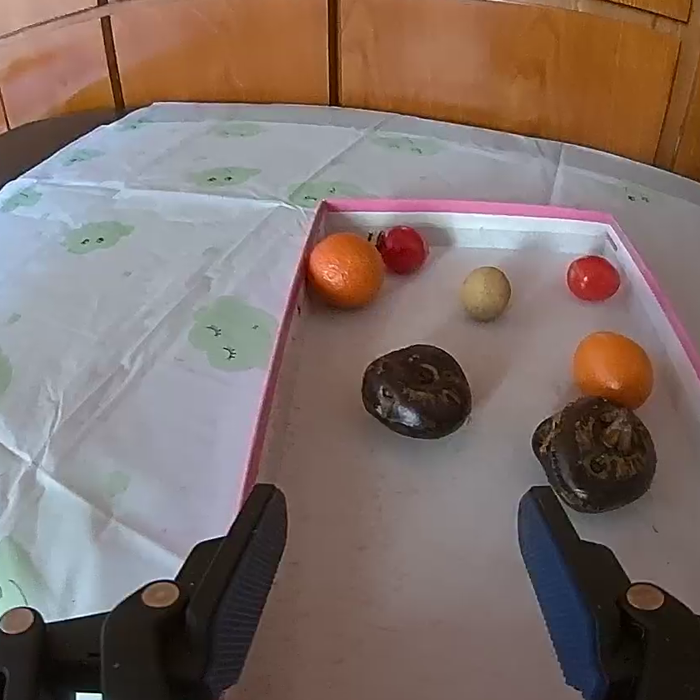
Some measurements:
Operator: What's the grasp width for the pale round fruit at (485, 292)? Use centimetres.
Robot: 2.6 centimeters
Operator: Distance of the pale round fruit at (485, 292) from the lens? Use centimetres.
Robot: 25.0 centimeters
